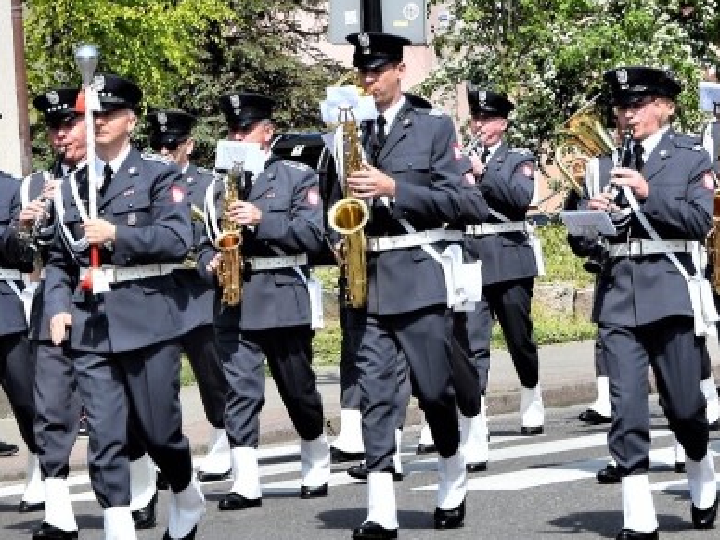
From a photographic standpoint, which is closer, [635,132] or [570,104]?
[635,132]

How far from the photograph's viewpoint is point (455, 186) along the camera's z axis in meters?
12.0

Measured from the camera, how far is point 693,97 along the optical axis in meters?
34.8

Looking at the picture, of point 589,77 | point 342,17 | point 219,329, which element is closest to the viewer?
point 219,329

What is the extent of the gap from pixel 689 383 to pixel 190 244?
86.9 inches

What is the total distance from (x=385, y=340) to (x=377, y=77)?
46.2 inches

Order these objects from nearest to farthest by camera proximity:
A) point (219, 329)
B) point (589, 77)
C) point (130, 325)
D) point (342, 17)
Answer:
1. point (130, 325)
2. point (219, 329)
3. point (342, 17)
4. point (589, 77)

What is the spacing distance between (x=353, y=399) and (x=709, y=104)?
367cm

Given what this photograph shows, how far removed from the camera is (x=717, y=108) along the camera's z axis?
11931mm

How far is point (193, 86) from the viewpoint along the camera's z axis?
154 ft

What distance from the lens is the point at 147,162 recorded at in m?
11.4

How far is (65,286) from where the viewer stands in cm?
1156

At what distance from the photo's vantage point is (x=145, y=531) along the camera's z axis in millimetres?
12754

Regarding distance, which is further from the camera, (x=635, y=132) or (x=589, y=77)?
(x=589, y=77)

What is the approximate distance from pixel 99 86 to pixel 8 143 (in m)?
8.50

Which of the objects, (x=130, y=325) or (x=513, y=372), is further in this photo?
(x=513, y=372)

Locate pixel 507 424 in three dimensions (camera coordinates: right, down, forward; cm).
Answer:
(99, 104, 1820)

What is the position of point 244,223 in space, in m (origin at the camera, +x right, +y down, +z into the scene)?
(-0.59, -0.24, 13.93)

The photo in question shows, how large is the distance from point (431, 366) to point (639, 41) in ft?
75.9

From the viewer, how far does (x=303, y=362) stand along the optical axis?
14.1 m

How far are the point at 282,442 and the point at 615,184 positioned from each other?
658 cm

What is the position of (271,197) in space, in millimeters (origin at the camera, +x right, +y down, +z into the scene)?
(-459, -377, 14137)

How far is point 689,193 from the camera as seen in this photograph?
11.5m
